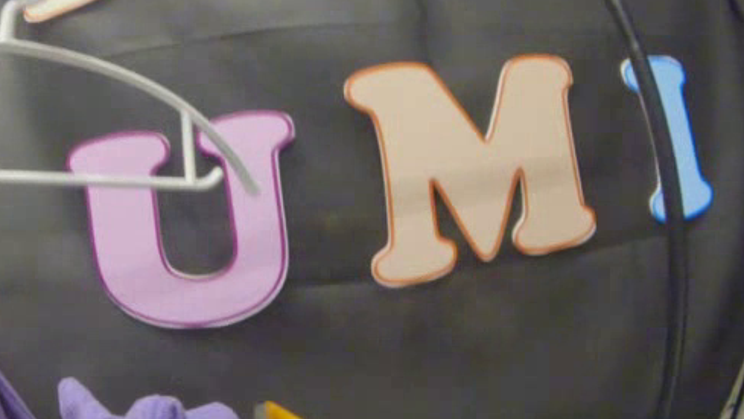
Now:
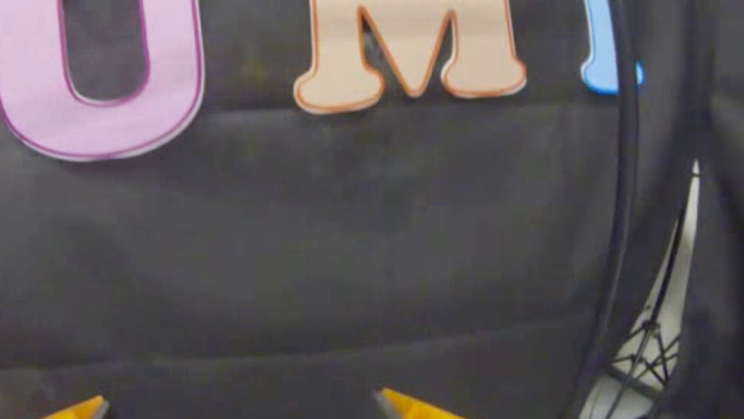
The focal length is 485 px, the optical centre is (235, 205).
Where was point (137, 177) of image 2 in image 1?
[228, 343]
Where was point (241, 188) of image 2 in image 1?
[326, 353]
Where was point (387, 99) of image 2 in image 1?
[460, 266]
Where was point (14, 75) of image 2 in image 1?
[112, 247]
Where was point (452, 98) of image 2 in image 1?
[524, 256]
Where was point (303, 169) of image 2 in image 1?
[384, 334]
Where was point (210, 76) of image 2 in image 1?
[293, 254]
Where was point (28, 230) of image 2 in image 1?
[126, 386]
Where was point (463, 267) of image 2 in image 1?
[538, 410]
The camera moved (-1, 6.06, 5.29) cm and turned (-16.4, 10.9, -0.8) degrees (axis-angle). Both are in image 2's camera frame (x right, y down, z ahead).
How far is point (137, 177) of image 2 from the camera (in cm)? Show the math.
Match in image 1: (228, 343)
Lens distortion: too large to triangulate
Estimated depth ≈ 56.2 cm
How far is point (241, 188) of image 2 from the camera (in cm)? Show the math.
Match in image 1: (326, 353)
Lens distortion: too large to triangulate
Estimated depth ≈ 57.6 cm
